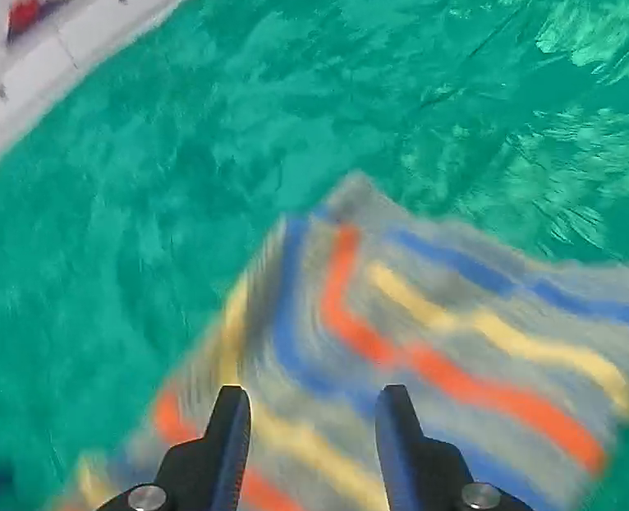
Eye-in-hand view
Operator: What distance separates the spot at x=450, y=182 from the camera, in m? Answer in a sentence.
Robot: Along the camera's viewing axis, the spot at x=450, y=182 is 0.275 m out.
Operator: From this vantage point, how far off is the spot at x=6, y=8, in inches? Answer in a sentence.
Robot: The spot at x=6, y=8 sits 73.6 in from the camera.
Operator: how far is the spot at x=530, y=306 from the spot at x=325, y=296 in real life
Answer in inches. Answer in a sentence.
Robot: The distance separating the spot at x=325, y=296 and the spot at x=530, y=306 is roughly 3.7 in.
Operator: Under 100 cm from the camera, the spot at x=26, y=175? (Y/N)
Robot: Y
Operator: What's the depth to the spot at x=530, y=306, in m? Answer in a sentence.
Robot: The spot at x=530, y=306 is at a depth of 0.197 m.
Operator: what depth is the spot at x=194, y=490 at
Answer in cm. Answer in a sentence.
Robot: The spot at x=194, y=490 appears at a camera distance of 8.6 cm.
